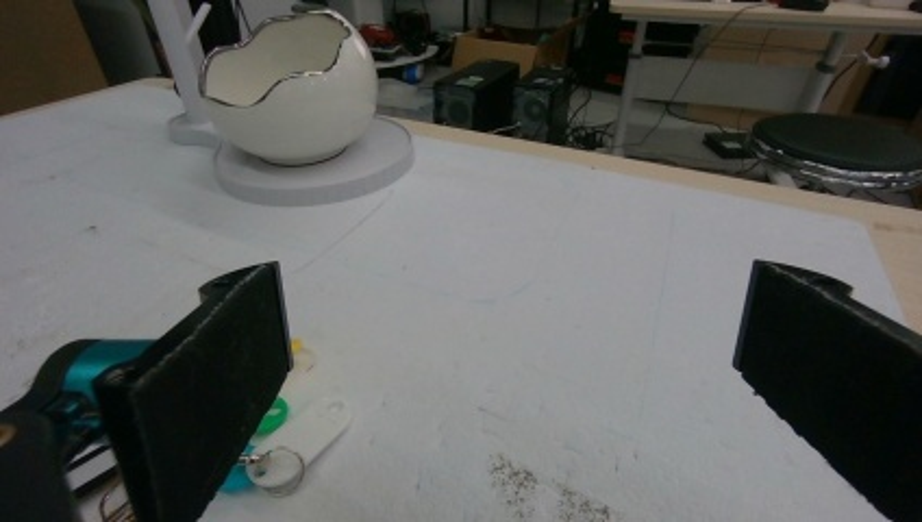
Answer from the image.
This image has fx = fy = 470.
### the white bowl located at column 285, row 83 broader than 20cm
no

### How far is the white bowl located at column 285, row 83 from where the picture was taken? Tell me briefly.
Measured from the camera, the white bowl located at column 285, row 83 is 0.314m away.

